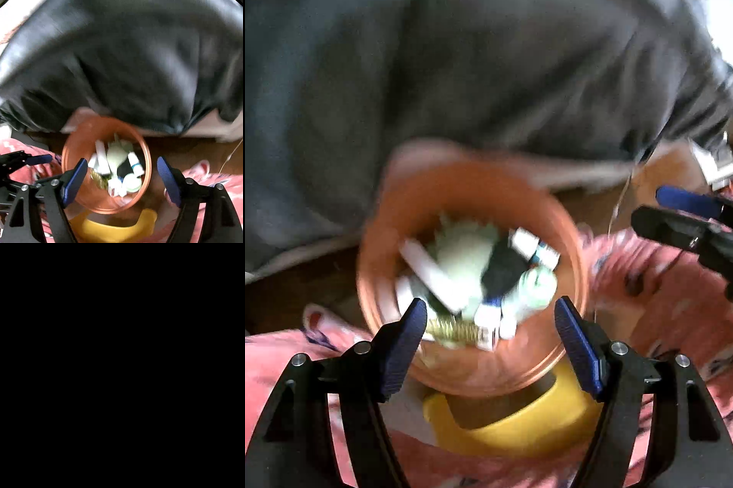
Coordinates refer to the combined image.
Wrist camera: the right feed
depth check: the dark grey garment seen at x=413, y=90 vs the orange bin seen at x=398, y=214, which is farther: The orange bin.
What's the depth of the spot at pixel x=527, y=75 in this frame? 3.6 inches.
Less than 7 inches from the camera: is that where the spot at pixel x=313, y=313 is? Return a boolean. False
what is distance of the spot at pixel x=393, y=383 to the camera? 2.7 inches.
